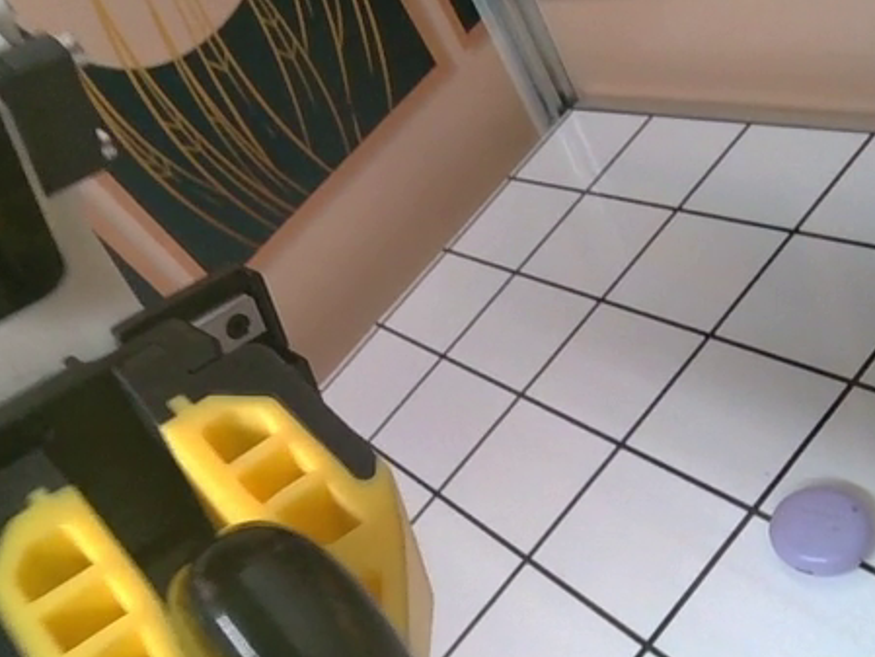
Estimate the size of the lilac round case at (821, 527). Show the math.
Physical span ≈ 4.8 cm
Edges: (806, 574), (834, 489)
Span in the image = sqrt((834 - 806)^2 + (574 - 489)^2) = 89 px
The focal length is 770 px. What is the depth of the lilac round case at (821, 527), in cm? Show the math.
Distance from the camera = focal length * physical span / span in the image = 770 * 4.8 / 89 = 41.5 cm
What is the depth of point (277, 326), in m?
0.183
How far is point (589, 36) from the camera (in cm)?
73.9
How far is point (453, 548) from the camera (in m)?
0.545
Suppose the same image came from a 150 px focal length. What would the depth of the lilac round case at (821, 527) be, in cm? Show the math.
Distance from the camera = focal length * physical span / span in the image = 150 * 4.8 / 89 = 8.1 cm
